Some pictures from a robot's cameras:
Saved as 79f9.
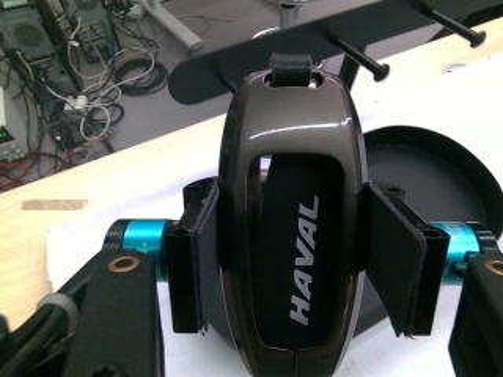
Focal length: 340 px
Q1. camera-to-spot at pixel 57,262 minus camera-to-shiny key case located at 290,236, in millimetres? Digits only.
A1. 219

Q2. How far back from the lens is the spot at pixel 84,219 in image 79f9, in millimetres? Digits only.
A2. 327

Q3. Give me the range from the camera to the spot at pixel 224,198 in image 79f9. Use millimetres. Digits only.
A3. 81

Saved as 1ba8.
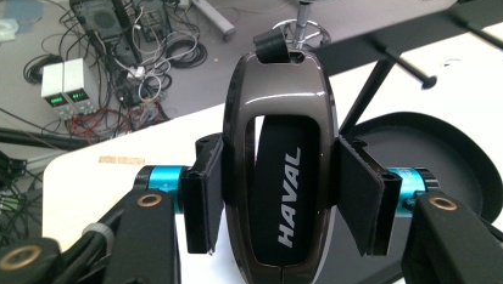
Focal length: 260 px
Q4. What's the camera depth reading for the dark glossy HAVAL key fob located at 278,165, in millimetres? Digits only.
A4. 83

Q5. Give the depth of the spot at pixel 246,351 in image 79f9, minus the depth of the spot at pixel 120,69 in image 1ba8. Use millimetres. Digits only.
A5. -1229

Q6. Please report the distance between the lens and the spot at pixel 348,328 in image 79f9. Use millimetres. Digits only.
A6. 84

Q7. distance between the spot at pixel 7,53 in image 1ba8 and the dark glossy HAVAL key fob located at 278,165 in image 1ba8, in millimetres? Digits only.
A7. 1991

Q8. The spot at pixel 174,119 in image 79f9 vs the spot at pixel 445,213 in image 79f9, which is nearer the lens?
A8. spot at pixel 445,213 in image 79f9

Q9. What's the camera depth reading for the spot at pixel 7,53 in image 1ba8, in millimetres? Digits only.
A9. 1453

